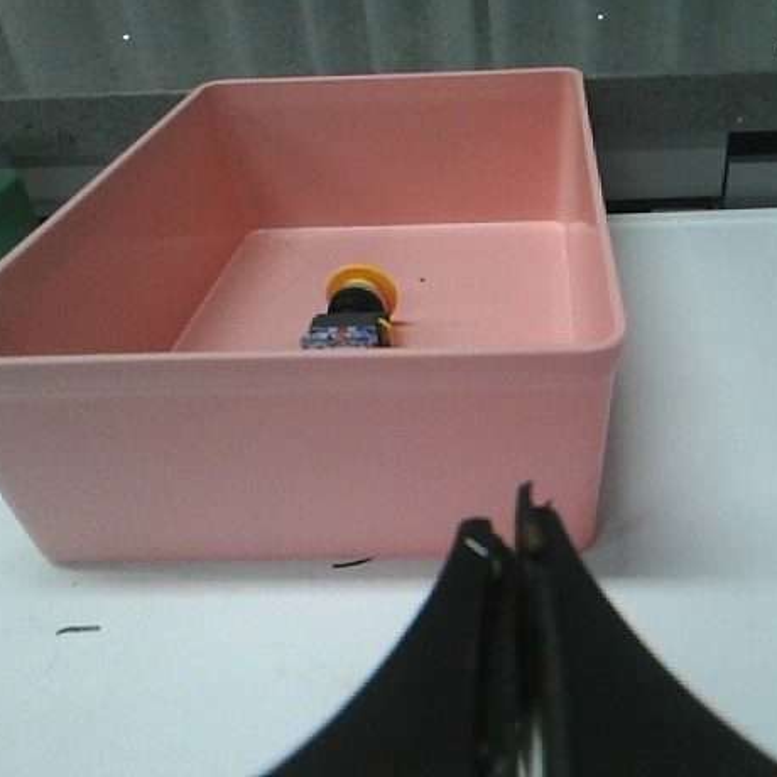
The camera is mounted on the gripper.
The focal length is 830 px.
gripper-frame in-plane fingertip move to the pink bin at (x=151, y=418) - left 11.9 cm, down 4.7 cm
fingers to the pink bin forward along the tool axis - 15.4 cm
